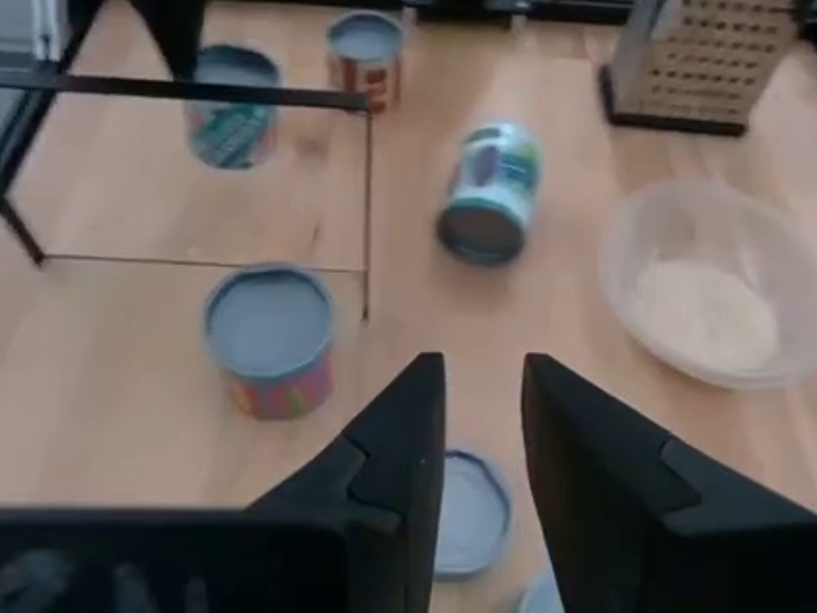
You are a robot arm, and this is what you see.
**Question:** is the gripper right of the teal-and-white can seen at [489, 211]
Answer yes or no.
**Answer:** no

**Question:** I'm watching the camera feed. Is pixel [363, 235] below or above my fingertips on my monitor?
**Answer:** above

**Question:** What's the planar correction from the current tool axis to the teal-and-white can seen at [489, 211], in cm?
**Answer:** 3.5 cm right and 5.0 cm down

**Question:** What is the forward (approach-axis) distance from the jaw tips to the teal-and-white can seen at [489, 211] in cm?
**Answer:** 31.1 cm

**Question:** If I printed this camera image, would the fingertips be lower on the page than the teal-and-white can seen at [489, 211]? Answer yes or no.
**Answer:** yes

